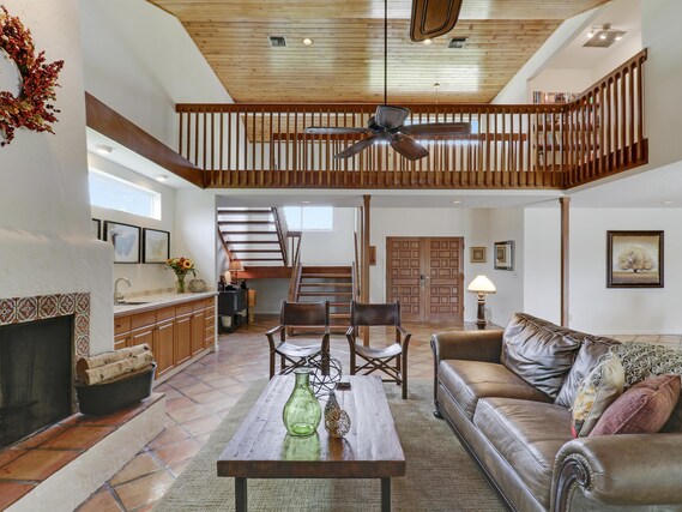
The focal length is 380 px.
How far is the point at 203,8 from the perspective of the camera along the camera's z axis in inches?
191

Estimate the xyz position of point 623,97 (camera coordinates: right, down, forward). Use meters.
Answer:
(3.07, -1.72, 4.08)

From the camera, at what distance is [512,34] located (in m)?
5.77

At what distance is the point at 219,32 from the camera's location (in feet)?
18.9

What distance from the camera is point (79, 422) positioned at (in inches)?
96.3

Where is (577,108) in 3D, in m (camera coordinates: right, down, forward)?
(3.15, -1.97, 5.03)

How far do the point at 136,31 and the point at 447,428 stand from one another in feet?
17.5

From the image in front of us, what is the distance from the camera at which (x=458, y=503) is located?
2.06 metres

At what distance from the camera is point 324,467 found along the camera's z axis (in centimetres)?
164

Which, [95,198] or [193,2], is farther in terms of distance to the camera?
[193,2]

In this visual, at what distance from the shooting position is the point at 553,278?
21.3 ft

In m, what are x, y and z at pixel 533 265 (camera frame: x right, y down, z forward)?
(3.31, 0.16, 6.46)

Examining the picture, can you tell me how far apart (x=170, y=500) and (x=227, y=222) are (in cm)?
551

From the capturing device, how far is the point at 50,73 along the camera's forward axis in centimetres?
235

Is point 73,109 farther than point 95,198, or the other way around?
point 95,198

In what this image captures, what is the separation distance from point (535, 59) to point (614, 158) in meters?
2.99

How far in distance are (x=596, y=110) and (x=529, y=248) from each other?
8.18 feet

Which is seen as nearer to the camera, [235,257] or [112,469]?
[112,469]

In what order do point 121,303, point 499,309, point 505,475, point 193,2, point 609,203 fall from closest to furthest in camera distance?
1. point 505,475
2. point 121,303
3. point 193,2
4. point 609,203
5. point 499,309

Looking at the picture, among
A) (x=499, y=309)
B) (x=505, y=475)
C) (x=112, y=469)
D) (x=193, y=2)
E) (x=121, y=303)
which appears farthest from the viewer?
(x=499, y=309)

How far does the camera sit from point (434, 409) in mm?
3288

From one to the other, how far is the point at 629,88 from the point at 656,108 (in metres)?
0.47

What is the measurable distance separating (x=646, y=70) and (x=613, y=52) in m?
3.79
